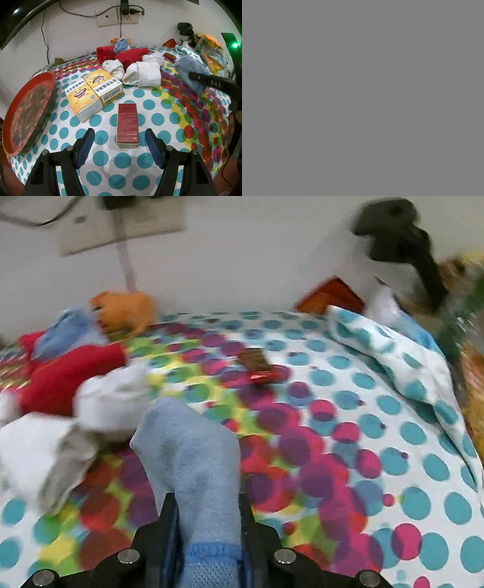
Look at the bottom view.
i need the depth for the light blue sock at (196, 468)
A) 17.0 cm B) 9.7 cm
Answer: B)
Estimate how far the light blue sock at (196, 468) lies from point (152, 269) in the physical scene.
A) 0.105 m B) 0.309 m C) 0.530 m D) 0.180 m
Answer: B)
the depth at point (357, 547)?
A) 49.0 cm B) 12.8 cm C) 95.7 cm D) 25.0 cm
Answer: B)
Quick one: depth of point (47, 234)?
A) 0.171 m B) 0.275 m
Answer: B)
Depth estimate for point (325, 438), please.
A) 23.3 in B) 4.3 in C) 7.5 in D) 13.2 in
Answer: C)
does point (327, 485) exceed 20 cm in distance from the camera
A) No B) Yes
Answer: A)
